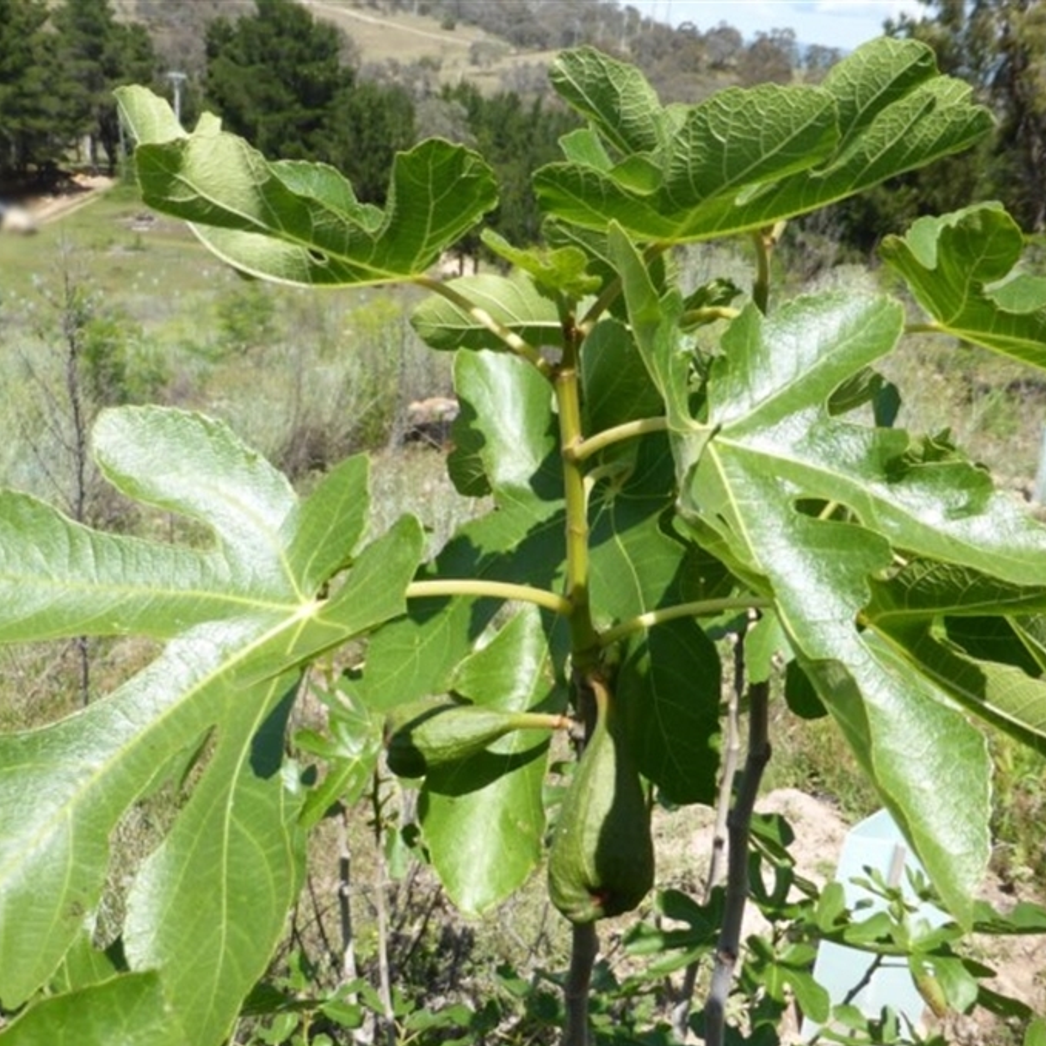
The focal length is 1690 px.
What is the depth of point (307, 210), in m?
0.588
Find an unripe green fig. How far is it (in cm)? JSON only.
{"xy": [603, 828], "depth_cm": 57.3}
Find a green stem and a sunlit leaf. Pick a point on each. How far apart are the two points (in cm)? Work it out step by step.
Green stem: pixel (573, 506), depth: about 62.6 cm
Sunlit leaf: pixel (302, 201), depth: about 58.4 cm
Difference in the image plane: about 13.9 cm
Depth difference = 62.6 - 58.4 = 4.2 cm
Total distance = sqrt(difference in the image plane^2 + depth difference^2) = sqrt(13.9^2 + 4.2^2) = 14.5 cm
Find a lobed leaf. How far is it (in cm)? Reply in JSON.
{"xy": [750, 144], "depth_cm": 56.0}
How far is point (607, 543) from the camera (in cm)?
70.4
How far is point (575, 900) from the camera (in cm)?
57.5
